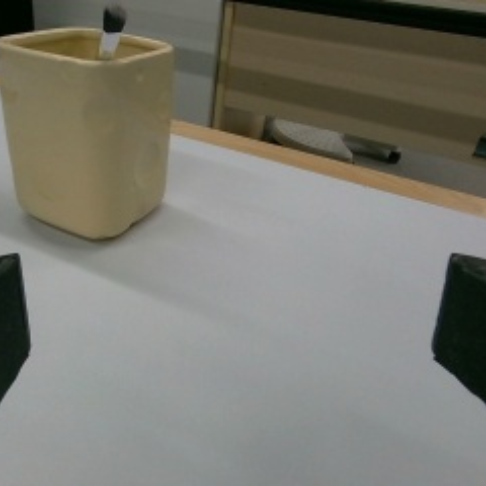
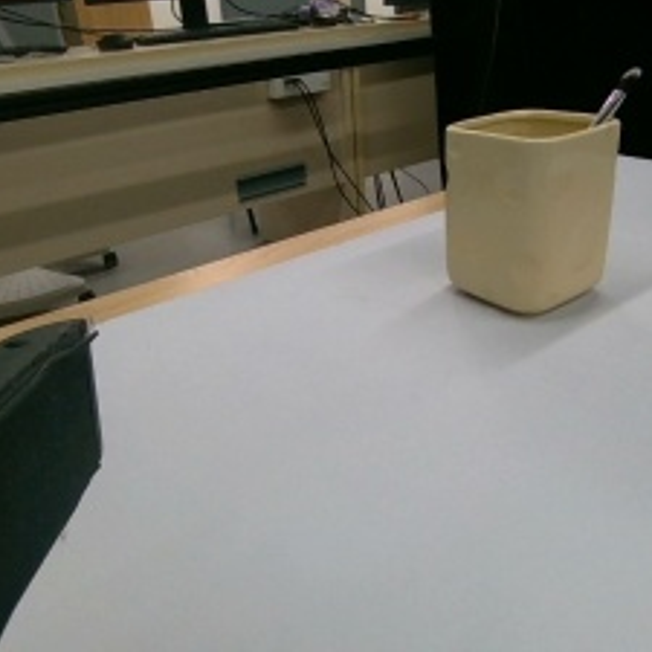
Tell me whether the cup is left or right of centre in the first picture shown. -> left
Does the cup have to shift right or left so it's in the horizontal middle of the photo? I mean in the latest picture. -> left
